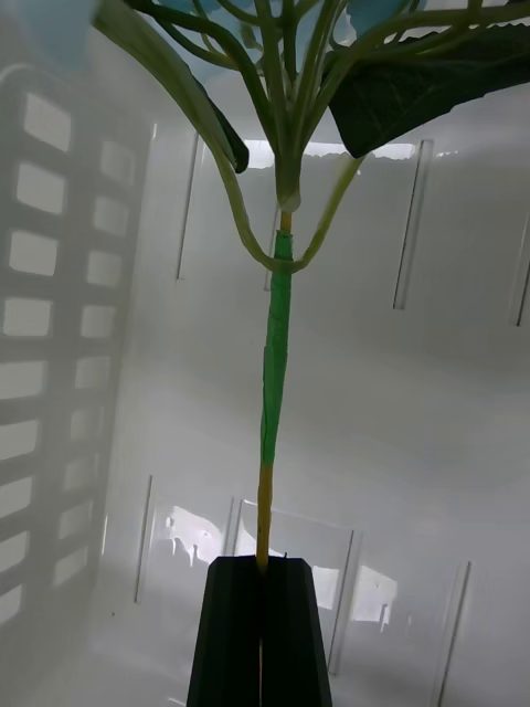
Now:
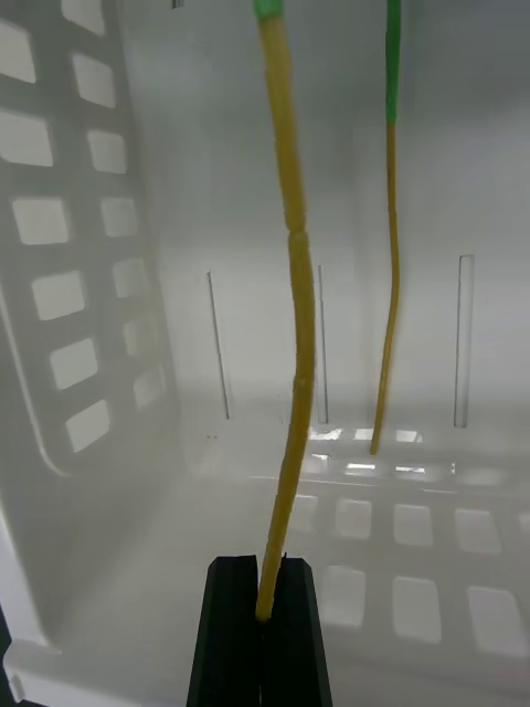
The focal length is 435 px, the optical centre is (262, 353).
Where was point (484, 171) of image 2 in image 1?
[383, 471]
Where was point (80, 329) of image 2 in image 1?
[19, 519]
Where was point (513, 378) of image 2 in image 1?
[382, 645]
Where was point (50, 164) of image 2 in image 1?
[39, 386]
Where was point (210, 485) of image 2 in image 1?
[99, 664]
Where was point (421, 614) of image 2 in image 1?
out of view
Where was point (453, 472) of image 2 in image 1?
out of view
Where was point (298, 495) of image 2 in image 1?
[177, 700]
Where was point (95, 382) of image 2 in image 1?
[17, 565]
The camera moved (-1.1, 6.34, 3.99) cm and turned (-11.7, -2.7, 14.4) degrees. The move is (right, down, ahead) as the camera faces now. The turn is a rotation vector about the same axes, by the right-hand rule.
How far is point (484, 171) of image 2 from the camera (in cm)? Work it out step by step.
Match in image 1: (383, 471)
Lens distortion: small
With the camera's turn undone = (383, 471) rotated by (11.7, 2.7, -14.4) degrees = (416, 346)
Shift in y = 346 - 171 = 175 px
Pixels from centre = 346 - 353 = -7 px
Depth = (focal length * move down - pixels from centre * move ahead) / shift = (435 * 6.34 - (-7) * 3.99) / 175 = (2757.9 - (-27.93)) / 175 = 2785.83 / 175 = 15.9 cm
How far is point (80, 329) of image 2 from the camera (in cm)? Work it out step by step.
Match in image 1: (19, 519)
Lens distortion: small
With the camera's turn undone = (19, 519) rotated by (11.7, 2.7, -14.4) degrees = (93, 469)
Shift in y = 469 - 329 = 140 px
Pixels from centre = 469 - 353 = 116 px
Depth = (focal length * move down - pixels from centre * move ahead) / shift = (435 * 6.34 - 116 * 3.99) / 140 = (2757.9 - 462.84) / 140 = 2295.06 / 140 = 16.4 cm
